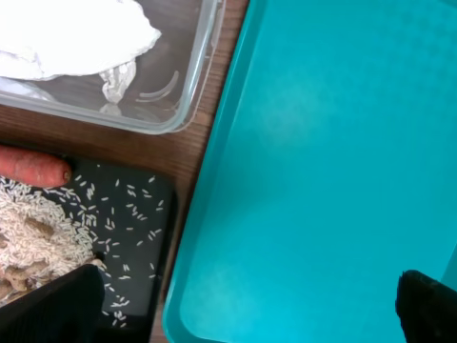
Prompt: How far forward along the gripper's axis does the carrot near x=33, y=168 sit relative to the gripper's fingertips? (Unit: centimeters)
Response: Estimated 15.0 centimeters.

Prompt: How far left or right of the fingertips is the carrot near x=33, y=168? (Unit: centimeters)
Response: Should be 17.3 centimeters to the left.

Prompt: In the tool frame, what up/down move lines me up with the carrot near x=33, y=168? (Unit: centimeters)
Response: It's 3.2 centimeters down in the gripper's frame.

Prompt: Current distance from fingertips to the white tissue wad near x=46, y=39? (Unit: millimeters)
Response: 231 millimeters from the fingertips.

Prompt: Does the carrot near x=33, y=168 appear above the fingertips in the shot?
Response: Yes.

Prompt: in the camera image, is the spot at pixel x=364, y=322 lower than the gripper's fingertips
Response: Yes.

